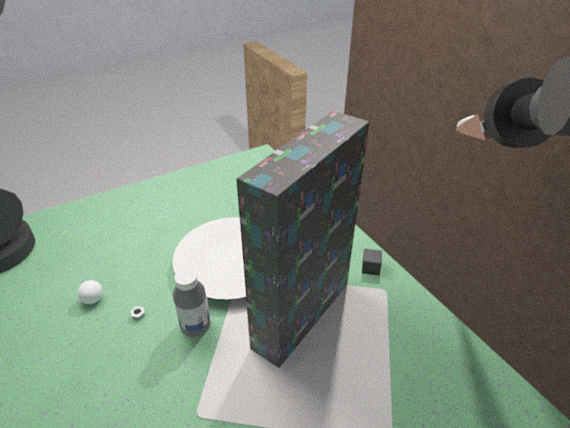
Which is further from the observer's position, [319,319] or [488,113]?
[319,319]

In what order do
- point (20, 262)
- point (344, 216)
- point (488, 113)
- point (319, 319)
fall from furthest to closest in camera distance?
point (20, 262) > point (319, 319) > point (344, 216) > point (488, 113)

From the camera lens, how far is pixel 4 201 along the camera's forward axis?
738mm

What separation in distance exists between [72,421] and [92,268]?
0.910 feet

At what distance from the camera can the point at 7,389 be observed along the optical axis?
0.604 meters

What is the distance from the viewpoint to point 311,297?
625 mm

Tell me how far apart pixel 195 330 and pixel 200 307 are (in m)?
0.048

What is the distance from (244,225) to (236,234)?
0.346 metres

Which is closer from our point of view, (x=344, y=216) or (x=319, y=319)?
(x=344, y=216)

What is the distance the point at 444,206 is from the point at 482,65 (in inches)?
12.54

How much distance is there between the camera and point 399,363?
63.6 centimetres

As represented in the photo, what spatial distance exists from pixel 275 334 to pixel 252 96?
5.165 feet

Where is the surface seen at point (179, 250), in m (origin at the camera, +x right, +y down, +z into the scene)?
(-0.187, 0.065, 0.785)

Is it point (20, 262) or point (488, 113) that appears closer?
point (488, 113)

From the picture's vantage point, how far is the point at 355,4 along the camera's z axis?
1029 millimetres

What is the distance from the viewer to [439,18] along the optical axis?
2.757ft

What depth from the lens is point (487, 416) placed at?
0.576 meters

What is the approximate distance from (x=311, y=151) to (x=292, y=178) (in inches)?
2.24

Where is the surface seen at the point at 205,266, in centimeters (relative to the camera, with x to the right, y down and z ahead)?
(-14.0, 9.2, 77.7)

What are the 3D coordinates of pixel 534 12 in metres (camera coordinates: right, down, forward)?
(0.387, -0.312, 0.686)

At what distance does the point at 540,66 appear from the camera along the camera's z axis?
0.703 m

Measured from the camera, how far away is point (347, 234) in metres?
0.651

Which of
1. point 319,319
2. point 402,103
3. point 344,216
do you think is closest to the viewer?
point 344,216
